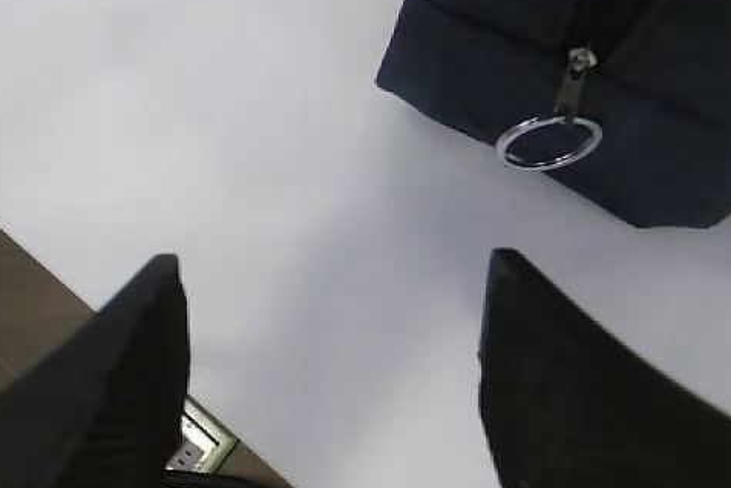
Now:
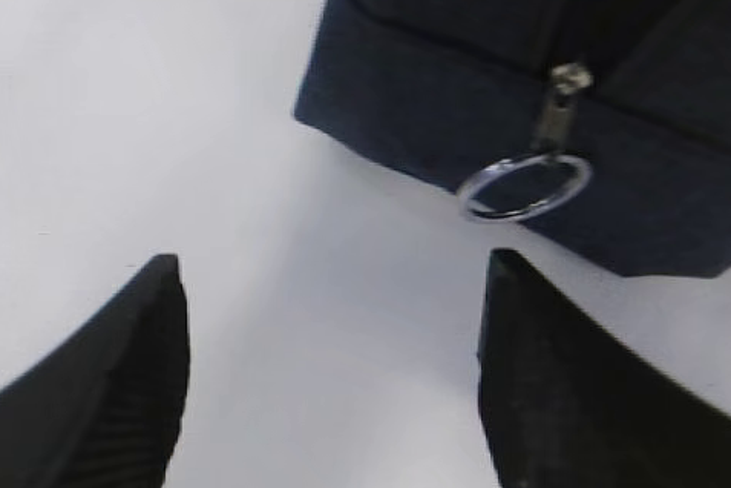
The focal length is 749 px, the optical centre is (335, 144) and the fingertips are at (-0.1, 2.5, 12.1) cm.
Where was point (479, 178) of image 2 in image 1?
[513, 132]
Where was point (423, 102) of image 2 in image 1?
[474, 72]
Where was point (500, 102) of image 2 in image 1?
[531, 74]
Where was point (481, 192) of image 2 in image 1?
[514, 144]
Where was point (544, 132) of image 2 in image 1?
[563, 99]
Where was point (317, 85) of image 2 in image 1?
[396, 58]
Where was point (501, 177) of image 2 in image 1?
[529, 132]
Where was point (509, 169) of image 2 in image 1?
[535, 126]
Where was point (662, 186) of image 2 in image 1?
[654, 146]
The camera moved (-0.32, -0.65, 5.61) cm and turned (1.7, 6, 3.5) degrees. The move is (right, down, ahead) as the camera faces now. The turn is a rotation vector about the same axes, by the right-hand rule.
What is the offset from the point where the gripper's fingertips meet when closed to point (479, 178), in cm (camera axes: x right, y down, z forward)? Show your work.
Same point in image 1: (513, 132)
Lens distortion: small
Corrected for the turn = (513, 132) rotated by (-1.7, -6, -3.5) degrees = (432, 146)
Shift in x = 432 - 479 = -47 px
Pixels from centre = 432 - 335 = 97 px
Depth = (focal length · move right - pixels from centre · move ahead) / shift = (749 · (-0.32) - 97 · 5.61) / (-47) = (-239.68 - 544.17) / (-47) = -783.85 / (-47) = 16.7 cm
Right of the camera = (x - centre x) · depth / focal length = (479 - 335) · 16.7 / 749 = 3.2 cm
Down from the camera = (y - centre y) · depth / focal length = (178 - 144) · 16.7 / 749 = 0.8 cm
Offset = (right, down, depth) - fingertips = (3.2, 0.8, 16.7) - (-0.1, 2.5, 12.1) = (3.3, -1.7, 4.6) cm
Would the fingertips close on that exact spot? no
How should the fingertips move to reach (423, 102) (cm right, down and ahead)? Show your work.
Same point in image 1: (474, 72)
Lens distortion: small
Corrected for the turn = (474, 72) rotated by (-1.7, -6, -3.5) degrees = (390, 89)
Shift in x = 390 - 423 = -33 px
Pixels from centre = 390 - 335 = 55 px
Depth = (focal length · move right - pixels from centre · move ahead) / shift = (749 · (-0.32) - 55 · 5.61) / (-33) = (-239.68 - 308.55) / (-33) = -548.23 / (-33) = 16.6 cm
Right of the camera = (x - centre x) · depth / focal length = (423 - 335) · 16.6 / 749 = 2.0 cm
Down from the camera = (y - centre y) · depth / focal length = (102 - 144) · 16.6 / 749 = -0.9 cm
Offset = (right, down, depth) - fingertips = (2.0, -0.9, 16.6) - (-0.1, 2.5, 12.1) = (2.1, -3.4, 4.5) cm
Would the fingertips close on that exact spot? no
